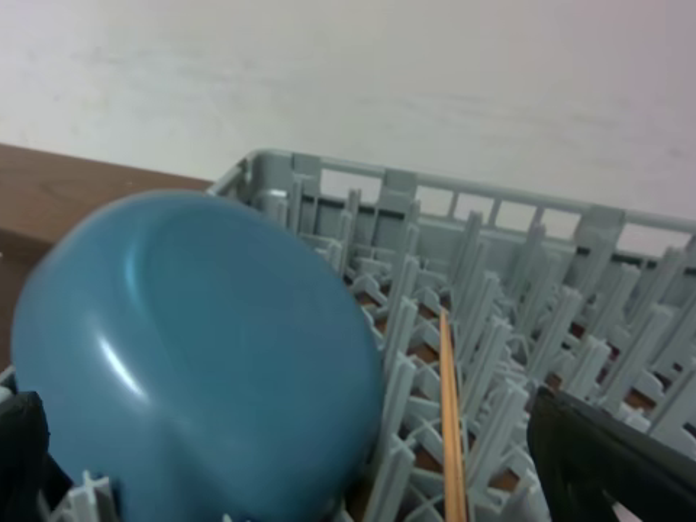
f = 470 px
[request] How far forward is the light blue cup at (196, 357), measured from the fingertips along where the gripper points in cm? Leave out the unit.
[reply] 8.4
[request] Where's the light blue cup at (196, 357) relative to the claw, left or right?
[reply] left
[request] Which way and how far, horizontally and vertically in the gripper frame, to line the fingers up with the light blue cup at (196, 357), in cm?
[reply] left by 3.8; down by 4.4
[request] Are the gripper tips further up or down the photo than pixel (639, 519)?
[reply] up
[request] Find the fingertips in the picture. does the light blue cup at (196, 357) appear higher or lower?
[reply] higher
